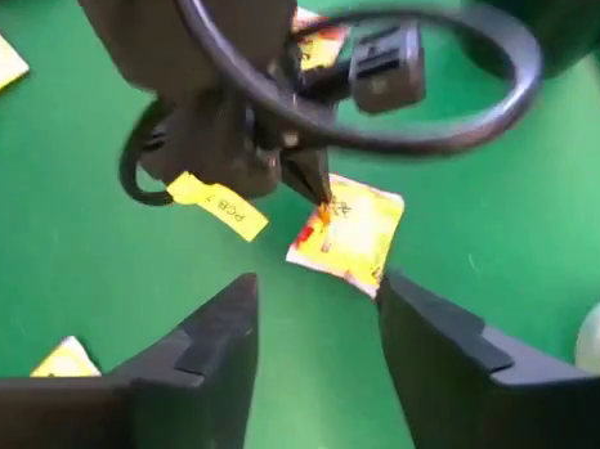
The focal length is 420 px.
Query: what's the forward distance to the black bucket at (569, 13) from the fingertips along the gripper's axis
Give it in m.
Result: 0.192 m
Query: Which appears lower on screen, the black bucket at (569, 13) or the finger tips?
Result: The finger tips
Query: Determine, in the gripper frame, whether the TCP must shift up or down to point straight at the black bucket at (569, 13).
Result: Up
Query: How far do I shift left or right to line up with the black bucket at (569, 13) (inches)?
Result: Right by 6.6 in
